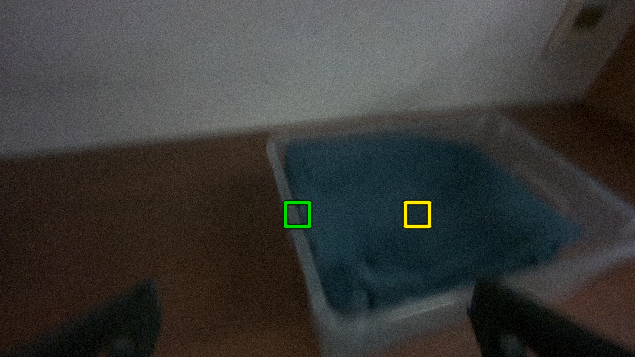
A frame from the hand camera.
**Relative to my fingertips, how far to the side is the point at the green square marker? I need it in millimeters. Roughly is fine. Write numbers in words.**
left by twenty-two millimetres

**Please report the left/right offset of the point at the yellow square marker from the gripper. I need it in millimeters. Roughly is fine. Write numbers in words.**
right by one hundred ten millimetres

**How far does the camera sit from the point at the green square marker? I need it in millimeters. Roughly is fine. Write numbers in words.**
three hundred thirty-two millimetres

